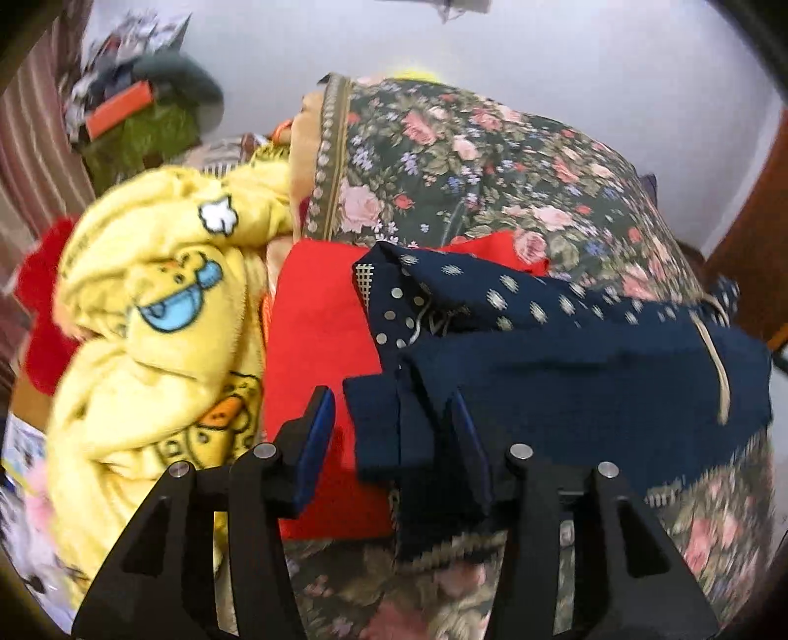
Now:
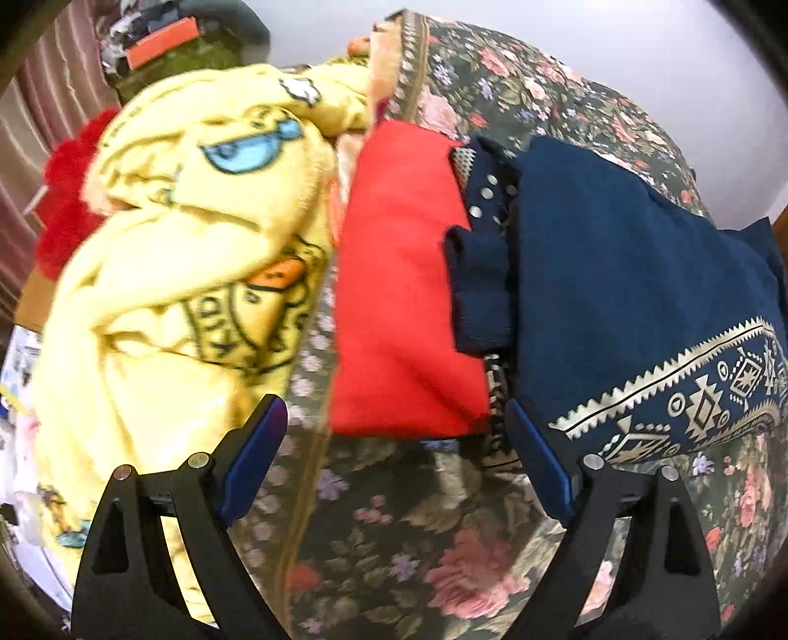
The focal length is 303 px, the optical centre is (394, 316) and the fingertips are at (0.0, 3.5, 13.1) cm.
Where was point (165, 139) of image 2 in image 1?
[112, 277]
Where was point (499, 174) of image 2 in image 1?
[403, 284]
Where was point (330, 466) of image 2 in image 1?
[286, 553]
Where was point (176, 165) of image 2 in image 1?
[125, 304]
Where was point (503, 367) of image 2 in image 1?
[399, 490]
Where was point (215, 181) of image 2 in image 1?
[154, 341]
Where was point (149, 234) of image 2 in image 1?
[116, 381]
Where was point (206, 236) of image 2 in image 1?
[157, 391]
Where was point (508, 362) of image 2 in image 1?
[402, 488]
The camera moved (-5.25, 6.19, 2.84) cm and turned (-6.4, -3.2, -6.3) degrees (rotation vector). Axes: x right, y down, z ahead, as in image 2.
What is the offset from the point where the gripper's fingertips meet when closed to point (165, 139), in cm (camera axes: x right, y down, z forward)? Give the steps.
In image 1: (112, 277)
Lens distortion: too large to triangulate
Depth ≈ 16.0 cm
Right of the camera ≈ -18.7 cm
Down from the camera ≈ -14.5 cm
From the fingertips = (right, down, depth) - fingertips = (-18.7, -14.5, 16.0) - (0.0, 3.5, 13.1) = (-18.7, -18.0, 2.9) cm
Is that point where the fingertips would close? no
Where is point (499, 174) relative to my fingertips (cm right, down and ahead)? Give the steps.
In image 1: (403, 284)
Lens distortion: too large to triangulate
Depth ≈ 18.4 cm
Right of the camera ≈ 7.2 cm
Down from the camera ≈ -9.9 cm
From the fingertips = (right, down, depth) - fingertips = (7.2, -9.9, 18.4) - (0.0, 3.5, 13.1) = (7.2, -13.4, 5.3) cm
Is that point where the fingertips would close? no
